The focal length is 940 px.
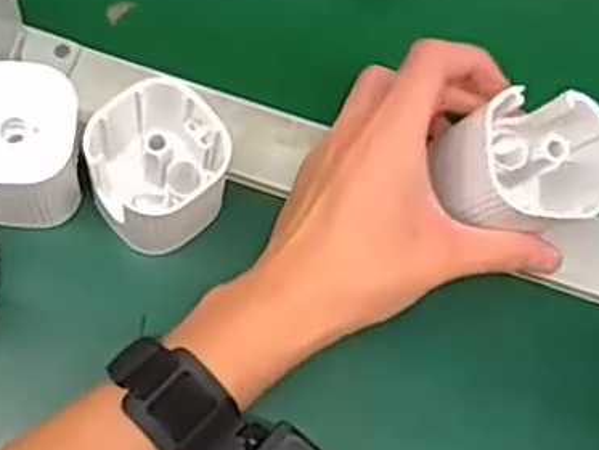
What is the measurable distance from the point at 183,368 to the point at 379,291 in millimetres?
86

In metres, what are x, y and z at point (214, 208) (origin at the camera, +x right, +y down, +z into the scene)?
(-0.040, -0.008, 0.433)

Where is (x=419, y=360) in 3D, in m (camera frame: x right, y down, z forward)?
(0.051, 0.058, 0.417)

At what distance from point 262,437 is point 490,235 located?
0.13 m

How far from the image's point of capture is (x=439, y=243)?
1.285 ft

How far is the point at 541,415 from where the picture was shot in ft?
1.39

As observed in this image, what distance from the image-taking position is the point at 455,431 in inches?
16.44

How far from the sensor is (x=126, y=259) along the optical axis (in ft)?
1.45

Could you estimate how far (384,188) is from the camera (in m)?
0.39

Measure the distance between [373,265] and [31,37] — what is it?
8.12 inches

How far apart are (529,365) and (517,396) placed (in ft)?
0.05

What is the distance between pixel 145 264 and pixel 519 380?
0.18 metres

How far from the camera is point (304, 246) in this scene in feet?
1.28

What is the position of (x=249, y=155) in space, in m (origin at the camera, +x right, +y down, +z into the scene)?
(-0.024, -0.033, 0.447)

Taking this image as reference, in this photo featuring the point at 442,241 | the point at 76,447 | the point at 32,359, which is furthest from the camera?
the point at 32,359

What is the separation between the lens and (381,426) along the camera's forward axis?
0.41m

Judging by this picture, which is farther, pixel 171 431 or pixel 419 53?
pixel 419 53

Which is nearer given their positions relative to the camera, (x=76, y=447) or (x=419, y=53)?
(x=76, y=447)

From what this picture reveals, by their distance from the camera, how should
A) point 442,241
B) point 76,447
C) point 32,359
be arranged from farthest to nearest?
point 32,359 > point 442,241 > point 76,447

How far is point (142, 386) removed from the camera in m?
0.36

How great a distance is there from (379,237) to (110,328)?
14.3 cm

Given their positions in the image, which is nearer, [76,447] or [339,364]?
[76,447]

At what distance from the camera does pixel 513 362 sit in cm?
42.2
